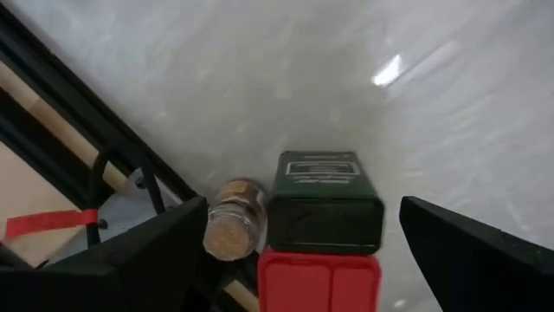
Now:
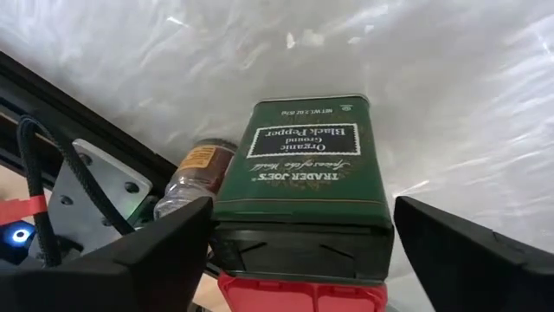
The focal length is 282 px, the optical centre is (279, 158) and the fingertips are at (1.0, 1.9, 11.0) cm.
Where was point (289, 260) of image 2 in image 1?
[320, 229]
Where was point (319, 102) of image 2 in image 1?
[327, 153]
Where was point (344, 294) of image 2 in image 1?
[353, 265]
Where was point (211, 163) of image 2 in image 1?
[246, 190]
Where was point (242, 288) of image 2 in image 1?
[279, 264]
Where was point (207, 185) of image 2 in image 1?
[246, 204]
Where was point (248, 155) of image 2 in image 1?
[286, 173]
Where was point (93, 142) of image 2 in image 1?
[153, 172]
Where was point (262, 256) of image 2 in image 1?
[304, 224]
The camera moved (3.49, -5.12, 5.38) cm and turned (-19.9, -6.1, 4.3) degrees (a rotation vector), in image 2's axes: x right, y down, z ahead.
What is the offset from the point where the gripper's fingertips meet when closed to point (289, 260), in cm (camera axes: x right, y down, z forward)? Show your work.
In image 1: (320, 229)
Lens distortion: small
Without the rotation = (320, 229) rotated by (19.9, 6.1, -4.3) degrees = (352, 126)
Parallax in y = 126 - 260 = -134 px
Pixels from centre = 126 - 158 = -32 px
Depth = (focal length * move down - pixels from centre * move ahead) / parallax = (282 * (-5.12) - (-32) * 5.38) / (-134) = (-1443.84 - (-172.16)) / (-134) = -1271.68 / (-134) = 9.5 cm
Right of the camera = (x - centre x) * depth / focal length = (289 - 279) * 9.5 / 282 = 0.3 cm
Down from the camera = (y - centre y) * depth / focal length = (260 - 158) * 9.5 / 282 = 3.4 cm
From the fingertips = (right, down, depth) - fingertips = (0.3, 3.4, 9.5) - (1.0, 1.9, 11.0) = (-0.7, 1.5, -1.5) cm
Between the fingers? yes
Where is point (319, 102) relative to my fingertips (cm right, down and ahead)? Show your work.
In image 1: (327, 153)
Lens distortion: small
Without the rotation = (327, 153) rotated by (19.9, 6.1, -4.3) degrees = (359, 43)
Parallax in y = 43 - 102 = -59 px
Pixels from centre = 43 - 158 = -115 px
Depth = (focal length * move down - pixels from centre * move ahead) / parallax = (282 * (-5.12) - (-115) * 5.38) / (-59) = (-1443.84 - (-618.7)) / (-59) = -825.14 / (-59) = 14.0 cm
Right of the camera = (x - centre x) * depth / focal length = (319 - 279) * 14.0 / 282 = 2.0 cm
Down from the camera = (y - centre y) * depth / focal length = (102 - 158) * 14.0 / 282 = -2.8 cm
From the fingertips = (right, down, depth) - fingertips = (2.0, -2.8, 14.0) - (1.0, 1.9, 11.0) = (1.0, -4.7, 3.0) cm
Between the fingers? no
